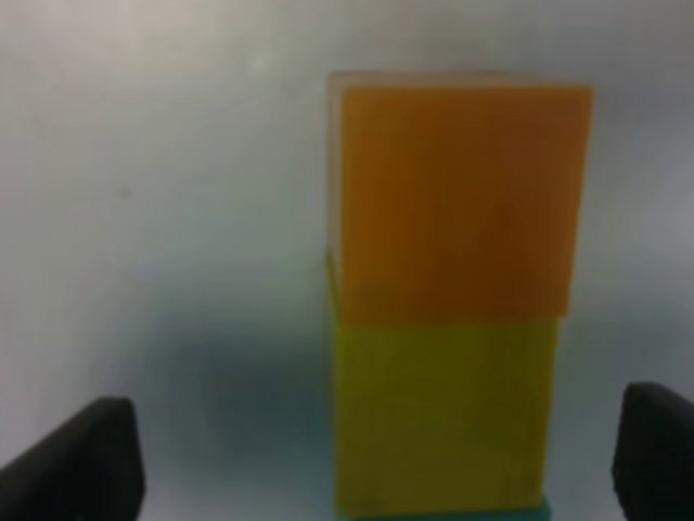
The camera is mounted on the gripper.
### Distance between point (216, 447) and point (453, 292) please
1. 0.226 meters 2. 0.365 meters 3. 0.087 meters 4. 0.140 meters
3

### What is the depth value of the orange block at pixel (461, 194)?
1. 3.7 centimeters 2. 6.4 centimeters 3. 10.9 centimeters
3

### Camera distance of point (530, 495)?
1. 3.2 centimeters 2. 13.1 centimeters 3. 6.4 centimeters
2

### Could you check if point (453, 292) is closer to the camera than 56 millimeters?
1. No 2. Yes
1

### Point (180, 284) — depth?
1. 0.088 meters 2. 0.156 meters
2

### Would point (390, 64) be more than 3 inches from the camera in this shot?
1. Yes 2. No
1

